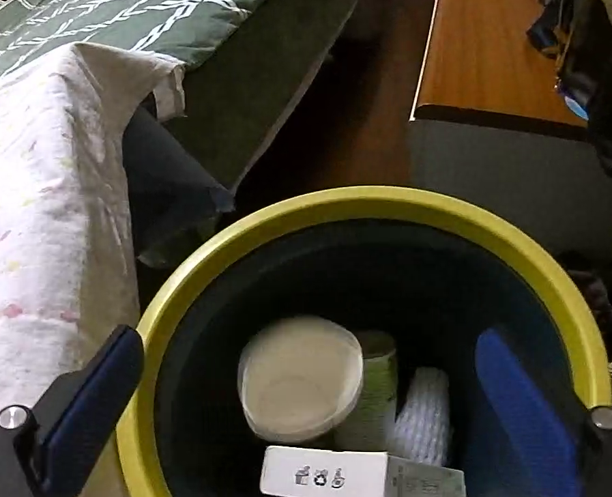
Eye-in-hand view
[request] Is point (155, 209) less than 200 millimeters from the camera?
[reply] No.
[request] What is the depth value of point (548, 171)? Roughly is fine.
[reply] About 481 millimeters.
[request] What depth does the camera see point (435, 106) at? Roughly is fine.
[reply] About 491 millimeters.
[request] Check whether point (194, 415) lies at a greater depth than point (361, 73).
[reply] No.
